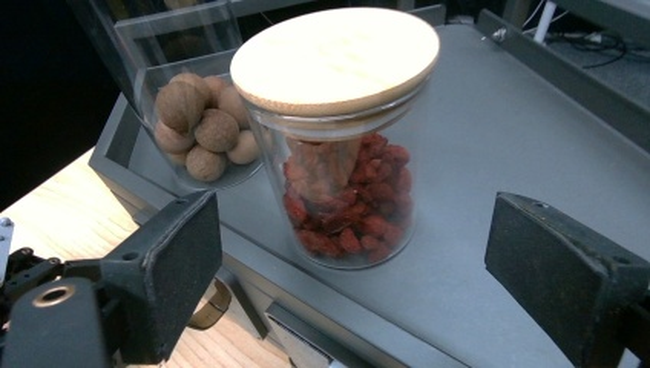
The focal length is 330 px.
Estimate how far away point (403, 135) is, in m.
0.105
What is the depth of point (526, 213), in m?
0.075
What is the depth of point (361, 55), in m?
0.100
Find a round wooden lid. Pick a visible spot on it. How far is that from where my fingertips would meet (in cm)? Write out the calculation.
Where the fingertips would meet: at (350, 203), depth ≈ 11.2 cm
Round wooden lid: at (338, 60), depth ≈ 10.0 cm
Ahead = object depth - fingertip depth = 10.0 - 11.2 = -1.2 cm
Right of the fingertips ≈ -0.5 cm
Down from the fingertips ≈ -4.4 cm
Total distance = √(ahead² + right² + down²) = √((-1.2)² + (-0.5)² + (-4.4)²) = 4.6 cm
